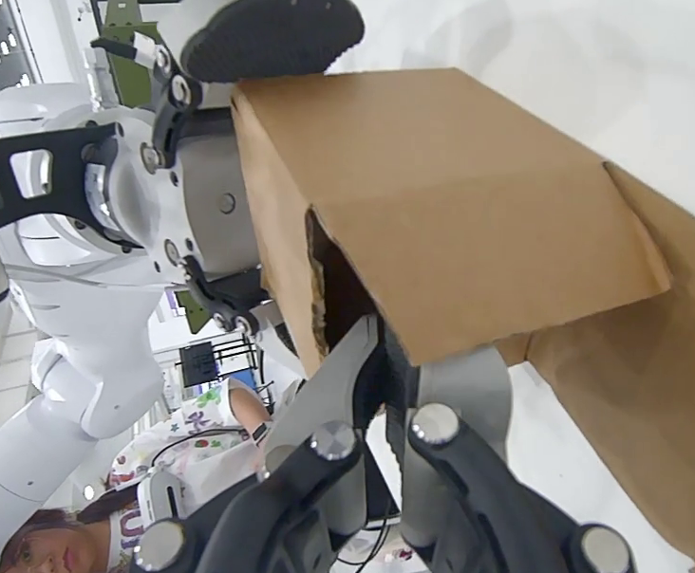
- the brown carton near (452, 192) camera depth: 4.1 inches
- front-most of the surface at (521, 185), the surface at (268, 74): the surface at (521, 185)
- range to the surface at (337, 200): 4.0 inches
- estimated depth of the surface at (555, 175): 4.3 inches
